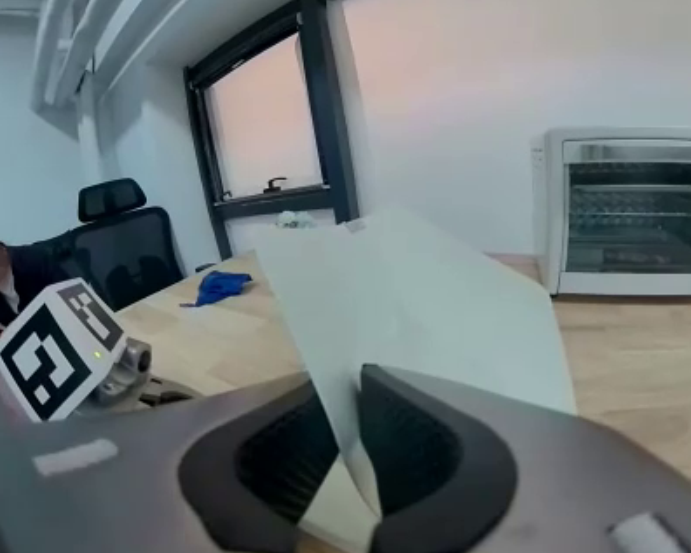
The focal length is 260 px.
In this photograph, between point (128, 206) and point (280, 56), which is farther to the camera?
point (128, 206)

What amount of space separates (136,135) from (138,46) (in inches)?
20.54

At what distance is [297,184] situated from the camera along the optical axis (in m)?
1.19

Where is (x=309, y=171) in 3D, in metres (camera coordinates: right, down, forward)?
(-0.167, -0.476, 1.130)

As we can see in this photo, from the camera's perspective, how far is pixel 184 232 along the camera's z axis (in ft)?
4.41

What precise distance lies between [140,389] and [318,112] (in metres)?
1.03

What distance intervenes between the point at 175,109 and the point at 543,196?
5.643ft

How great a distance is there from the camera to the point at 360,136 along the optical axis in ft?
3.15

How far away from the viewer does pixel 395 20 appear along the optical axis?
67.9cm

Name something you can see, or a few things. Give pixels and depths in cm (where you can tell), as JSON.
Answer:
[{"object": "thin lid", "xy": [423, 316]}, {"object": "office chair", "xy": [117, 236], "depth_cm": 104.3}]

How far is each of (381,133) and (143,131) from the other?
130.7 centimetres

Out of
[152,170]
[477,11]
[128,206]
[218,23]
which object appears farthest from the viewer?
[152,170]

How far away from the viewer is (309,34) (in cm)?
76.2

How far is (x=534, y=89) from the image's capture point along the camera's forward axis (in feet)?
1.97

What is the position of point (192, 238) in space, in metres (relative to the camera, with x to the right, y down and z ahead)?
(-0.886, -0.202, 1.392)

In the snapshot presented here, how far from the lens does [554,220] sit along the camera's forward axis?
1.012ft

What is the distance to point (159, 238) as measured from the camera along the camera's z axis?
3.928ft

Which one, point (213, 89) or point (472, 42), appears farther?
point (213, 89)
